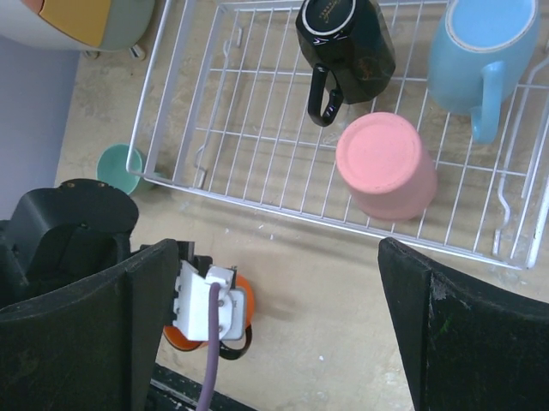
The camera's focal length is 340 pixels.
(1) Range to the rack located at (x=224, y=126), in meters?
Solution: About 0.503 m.
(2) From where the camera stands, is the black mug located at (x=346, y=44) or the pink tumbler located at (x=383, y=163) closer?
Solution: The pink tumbler.
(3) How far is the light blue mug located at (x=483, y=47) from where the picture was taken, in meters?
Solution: About 0.239 m.
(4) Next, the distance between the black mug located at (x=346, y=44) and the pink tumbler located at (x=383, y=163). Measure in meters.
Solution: About 0.116 m.
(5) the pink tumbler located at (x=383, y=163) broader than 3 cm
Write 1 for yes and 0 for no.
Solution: 1
